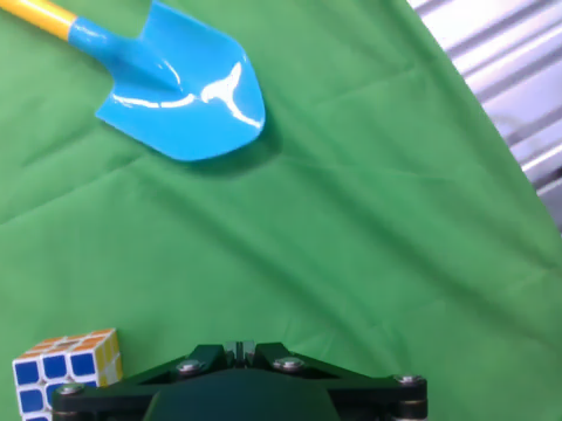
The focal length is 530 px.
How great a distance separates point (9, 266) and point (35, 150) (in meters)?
0.09

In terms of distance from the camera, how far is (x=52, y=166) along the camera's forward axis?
0.39 metres

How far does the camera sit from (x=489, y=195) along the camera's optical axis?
41.3 centimetres

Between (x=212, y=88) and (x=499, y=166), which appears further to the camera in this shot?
(x=499, y=166)

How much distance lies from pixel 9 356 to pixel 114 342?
84mm

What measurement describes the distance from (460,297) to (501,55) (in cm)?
18.7

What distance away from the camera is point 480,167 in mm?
412

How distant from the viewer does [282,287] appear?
0.40m

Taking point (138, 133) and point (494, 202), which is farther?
point (494, 202)

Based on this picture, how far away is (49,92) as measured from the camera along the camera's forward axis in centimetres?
39.0

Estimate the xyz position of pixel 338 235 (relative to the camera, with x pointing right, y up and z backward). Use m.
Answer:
(0.044, -0.019, -0.405)

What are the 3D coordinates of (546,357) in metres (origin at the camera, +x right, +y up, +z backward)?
(0.200, -0.111, -0.416)

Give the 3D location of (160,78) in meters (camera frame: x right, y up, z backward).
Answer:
(-0.089, 0.098, -0.387)

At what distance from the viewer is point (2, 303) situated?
388 millimetres

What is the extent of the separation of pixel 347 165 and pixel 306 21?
0.373ft

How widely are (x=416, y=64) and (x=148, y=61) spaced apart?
0.20m

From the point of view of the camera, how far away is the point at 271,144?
401 mm

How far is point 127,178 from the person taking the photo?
0.39 metres

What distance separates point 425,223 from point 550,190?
0.328 feet

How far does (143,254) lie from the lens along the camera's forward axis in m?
0.40
